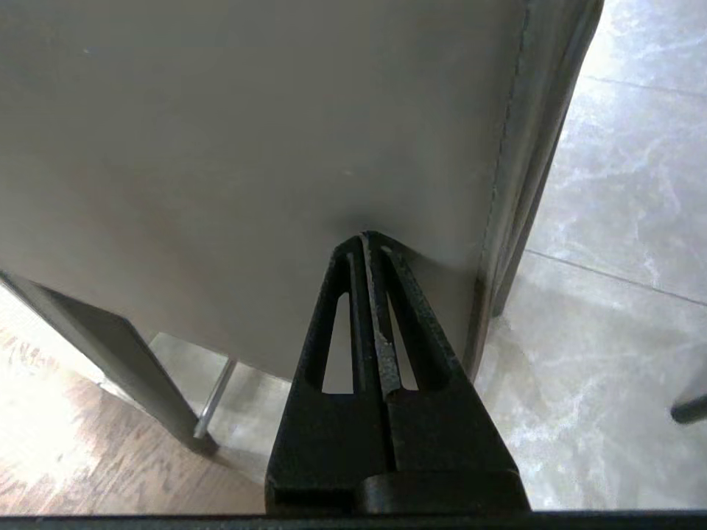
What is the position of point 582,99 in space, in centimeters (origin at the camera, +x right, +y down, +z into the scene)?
(56.9, -41.2, 122.0)

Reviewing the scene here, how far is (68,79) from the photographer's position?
0.425ft

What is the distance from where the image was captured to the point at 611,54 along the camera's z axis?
1321 millimetres

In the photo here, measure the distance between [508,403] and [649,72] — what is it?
0.999m

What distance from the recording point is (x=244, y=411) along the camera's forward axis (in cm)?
81.0

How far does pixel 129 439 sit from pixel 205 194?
2.618ft

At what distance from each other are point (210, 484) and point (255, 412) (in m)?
0.131

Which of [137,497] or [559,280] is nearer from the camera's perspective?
[137,497]

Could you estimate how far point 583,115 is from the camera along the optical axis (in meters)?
1.192

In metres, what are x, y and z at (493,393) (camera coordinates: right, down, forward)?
(0.229, 0.213, 0.801)

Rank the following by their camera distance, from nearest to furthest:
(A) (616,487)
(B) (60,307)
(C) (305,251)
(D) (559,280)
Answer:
(C) (305,251) → (B) (60,307) → (A) (616,487) → (D) (559,280)

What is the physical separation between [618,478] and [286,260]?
75.2 cm

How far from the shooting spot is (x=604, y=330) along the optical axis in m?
0.852

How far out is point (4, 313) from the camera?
0.967m

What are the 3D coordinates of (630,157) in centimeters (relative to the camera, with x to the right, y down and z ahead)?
(61.2, -24.0, 109.3)

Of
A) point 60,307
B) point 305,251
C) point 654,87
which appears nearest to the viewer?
point 305,251

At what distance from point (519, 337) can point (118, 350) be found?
652mm

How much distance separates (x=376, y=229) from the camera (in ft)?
0.418

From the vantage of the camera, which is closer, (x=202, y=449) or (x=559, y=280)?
(x=202, y=449)

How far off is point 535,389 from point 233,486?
51.4 centimetres

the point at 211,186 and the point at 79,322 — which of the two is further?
the point at 79,322

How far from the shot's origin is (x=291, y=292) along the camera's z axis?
181mm

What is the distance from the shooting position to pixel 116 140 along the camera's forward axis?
14.4 centimetres
